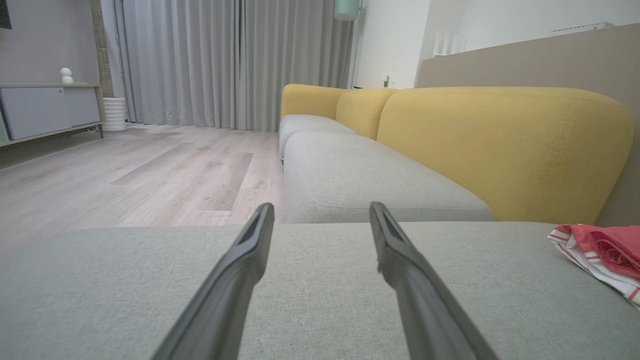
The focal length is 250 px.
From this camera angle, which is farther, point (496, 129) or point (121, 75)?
point (121, 75)

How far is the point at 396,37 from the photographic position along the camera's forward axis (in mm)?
2047

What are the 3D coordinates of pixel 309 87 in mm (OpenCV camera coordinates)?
(-113, -1127, 2675)

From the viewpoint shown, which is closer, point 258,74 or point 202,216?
point 202,216

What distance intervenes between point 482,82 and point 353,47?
251.7 cm

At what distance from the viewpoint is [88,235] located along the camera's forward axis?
0.341 metres

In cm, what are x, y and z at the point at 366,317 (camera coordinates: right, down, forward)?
(4.4, 12.1, 23.0)

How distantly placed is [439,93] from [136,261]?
1220 millimetres

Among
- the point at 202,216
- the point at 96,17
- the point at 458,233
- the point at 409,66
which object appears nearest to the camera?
the point at 458,233

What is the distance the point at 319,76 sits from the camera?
3433 mm

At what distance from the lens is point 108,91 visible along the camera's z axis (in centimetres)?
249.4

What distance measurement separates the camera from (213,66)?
316.4 centimetres

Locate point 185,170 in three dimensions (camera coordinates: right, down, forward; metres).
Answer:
(-0.916, -0.134, 1.662)

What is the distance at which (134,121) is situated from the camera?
321.8 cm

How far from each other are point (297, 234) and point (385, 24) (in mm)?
2599

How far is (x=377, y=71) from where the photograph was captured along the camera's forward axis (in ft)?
8.065

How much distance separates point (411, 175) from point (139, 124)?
3633 mm

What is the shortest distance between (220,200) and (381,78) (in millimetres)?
1914

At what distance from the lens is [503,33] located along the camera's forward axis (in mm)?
1293

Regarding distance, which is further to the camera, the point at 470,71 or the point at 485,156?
the point at 470,71

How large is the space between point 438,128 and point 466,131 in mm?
173

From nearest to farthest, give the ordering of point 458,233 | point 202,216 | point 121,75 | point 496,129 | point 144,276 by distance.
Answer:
point 144,276
point 458,233
point 496,129
point 202,216
point 121,75

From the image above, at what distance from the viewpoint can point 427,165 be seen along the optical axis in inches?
41.94
